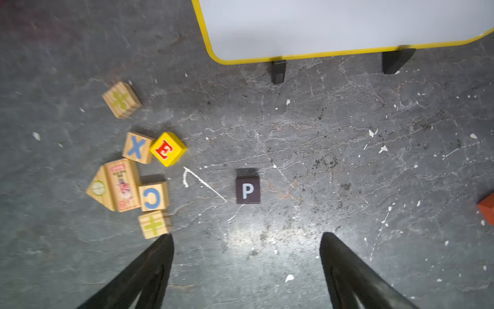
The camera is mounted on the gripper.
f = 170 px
Input: Along the direction of approach, how far does the yellow block near column 155, row 223 lie ahead of the tips?
Output: About 3.6 inches, forward only.
